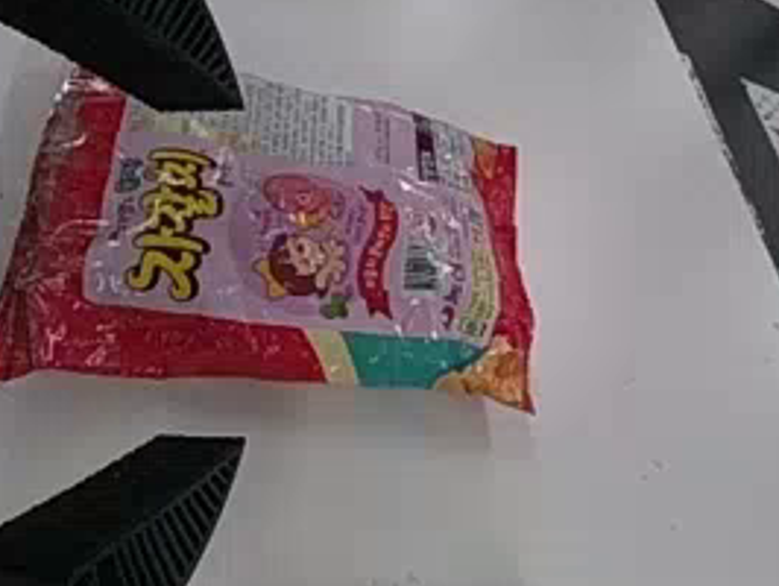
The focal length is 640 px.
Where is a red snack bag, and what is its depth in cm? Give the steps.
Pixel: (270, 241)
Opposite edges: (23, 222), (515, 252)
Size in the image = sqrt((515 - 23)^2 + (252 - 222)^2) = 493 px
Physical size ≈ 21.8 cm
Distance from the camera = focal length * physical size / size in the image = 640 * 21.8 / 493 = 28.3 cm
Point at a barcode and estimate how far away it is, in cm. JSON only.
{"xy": [420, 265], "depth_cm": 29.8}
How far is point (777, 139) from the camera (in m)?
2.600
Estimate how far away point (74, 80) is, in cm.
28.4
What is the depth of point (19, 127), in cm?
28.9
